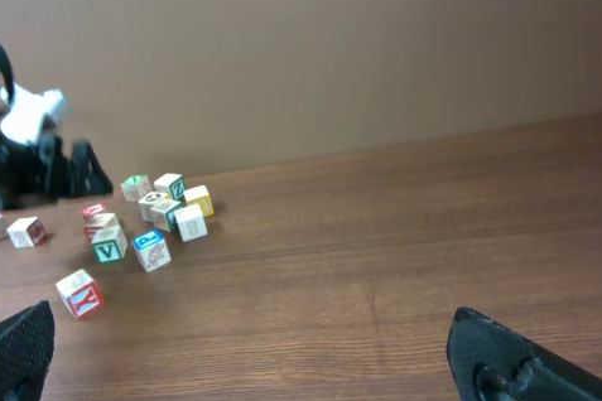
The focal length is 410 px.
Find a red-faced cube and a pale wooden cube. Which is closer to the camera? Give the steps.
Red-faced cube: at (76, 286), depth ≈ 38.3 cm
Pale wooden cube: at (149, 242), depth ≈ 43.5 cm
Comparison: 38.3 < 43.5
Closer: red-faced cube
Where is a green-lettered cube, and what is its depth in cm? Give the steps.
Position in the image: (110, 245)
Edge pixels: (106, 228), (112, 259)
Apparent size = sqrt((112 - 106)^2 + (259 - 228)^2) = 32 px
Real size ≈ 3.6 cm
Depth = focal length * real size / apparent size = 410 * 3.6 / 32 = 46.1 cm
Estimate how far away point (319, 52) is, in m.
0.564
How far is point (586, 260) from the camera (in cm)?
33.7
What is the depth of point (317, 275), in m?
0.383
